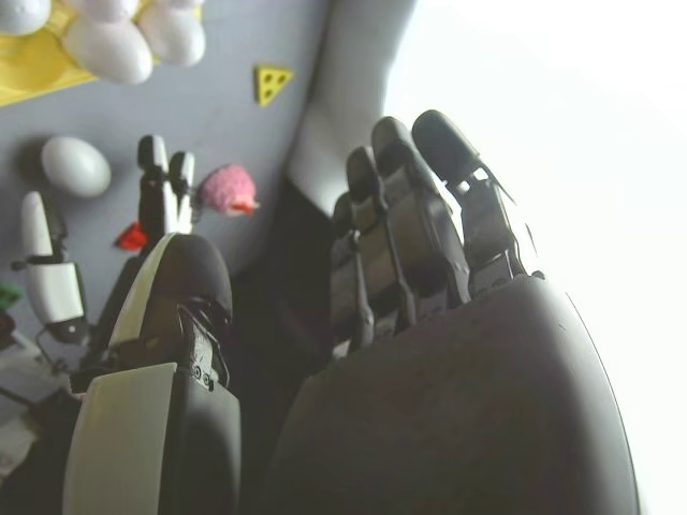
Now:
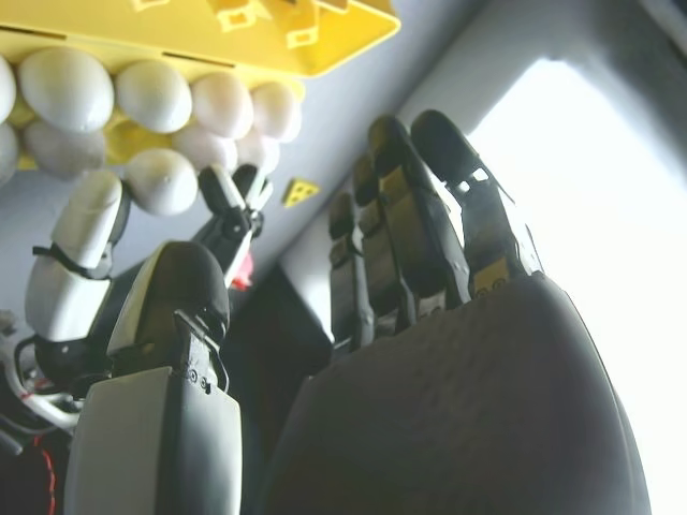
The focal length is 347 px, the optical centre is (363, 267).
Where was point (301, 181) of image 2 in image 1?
[265, 68]
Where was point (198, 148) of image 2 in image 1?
[95, 49]
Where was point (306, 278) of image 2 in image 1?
[316, 185]
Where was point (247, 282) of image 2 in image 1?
[253, 205]
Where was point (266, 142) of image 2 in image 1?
[179, 17]
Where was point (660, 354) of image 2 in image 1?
out of view
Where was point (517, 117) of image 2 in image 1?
out of view
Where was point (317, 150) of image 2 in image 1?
[268, 19]
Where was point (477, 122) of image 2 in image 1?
out of view
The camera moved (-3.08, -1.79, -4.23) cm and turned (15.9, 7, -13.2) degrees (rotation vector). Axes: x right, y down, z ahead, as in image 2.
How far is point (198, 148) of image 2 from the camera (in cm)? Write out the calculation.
Match in image 1: (95, 49)
Lens distortion: small
With the camera's turn undone = (95, 49) rotated by (-15.9, -7, 13.2) degrees = (113, 99)
Parallax in x = 113 - 198 = -85 px
Pixels from centre = 113 - 363 = -250 px
Depth = (focal length * move right - pixels from centre * move ahead) / parallax = (347 * (-3.08) - (-250) * (-4.23)) / (-85) = (-1068.76 - 1057.5) / (-85) = -2126.26 / (-85) = 25.0 cm
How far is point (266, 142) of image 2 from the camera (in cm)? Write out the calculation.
Match in image 1: (179, 17)
Lens distortion: small
With the camera's turn undone = (179, 17) rotated by (-15.9, -7, 13.2) degrees = (203, 97)
Parallax in x = 203 - 266 = -63 px
Pixels from centre = 203 - 363 = -160 px
Depth = (focal length * move right - pixels from centre * move ahead) / parallax = (347 * (-3.08) - (-160) * (-4.23)) / (-63) = (-1068.76 - 676.8) / (-63) = -1745.56 / (-63) = 27.7 cm
